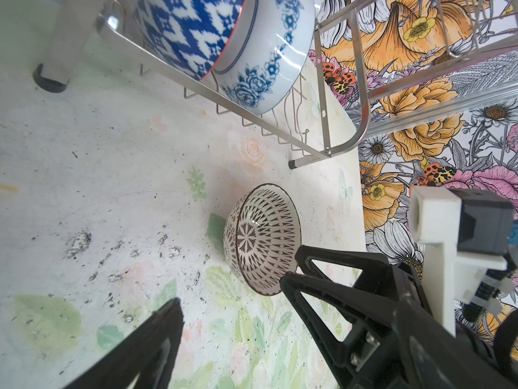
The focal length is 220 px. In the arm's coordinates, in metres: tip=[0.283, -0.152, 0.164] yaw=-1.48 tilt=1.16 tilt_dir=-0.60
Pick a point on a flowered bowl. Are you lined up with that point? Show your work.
Flowered bowl: pixel (256, 70)
Going straight down, the gripper lands at: (129, 292)
Gap right in the picture ≈ 0.013 m
Gap up in the picture ≈ 0.157 m
Picture right, in the arm's axes = (cos(yaw), sin(yaw)) = (cos(-1.48), sin(-1.48)) = (0.091, -0.996)
Picture up, in the arm's axes = (-sin(yaw), cos(yaw)) = (0.996, 0.091)
Move = gap right * picture right + gap up * picture up = 0.013 * (0.091, -0.996) + 0.157 * (0.996, 0.091) = (0.158, 0.001) m
New position = tip + move = (0.283, -0.152) + (0.158, 0.001) = (0.441, -0.151) m
Distance to move = sqrt(0.158^2 + 0.001^2) = 0.158 m
Lined up (within 0.02 m)? 0.158 >= 0.02, so no
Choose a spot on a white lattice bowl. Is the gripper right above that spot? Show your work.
White lattice bowl: pixel (263, 227)
Going straight down, the gripper lands at: (129, 292)
Gap right in the picture ≈ 0.137 m
Gap up in the picture ≈ 0.064 m
Picture right, in the arm's axes = (cos(yaw), sin(yaw)) = (cos(-1.48), sin(-1.48)) = (0.091, -0.996)
Picture up, in the arm's axes = (-sin(yaw), cos(yaw)) = (0.996, 0.091)
Move = gap right * picture right + gap up * picture up = 0.137 * (0.091, -0.996) + 0.064 * (0.996, 0.091) = (0.076, -0.131) m
New position = tip + move = (0.283, -0.152) + (0.076, -0.131) = (0.359, -0.283) m
Distance to move = sqrt(0.076^2 + (-0.131)^2) = 0.151 m
Lined up (within 0.02 m)? 0.151 >= 0.02, so no
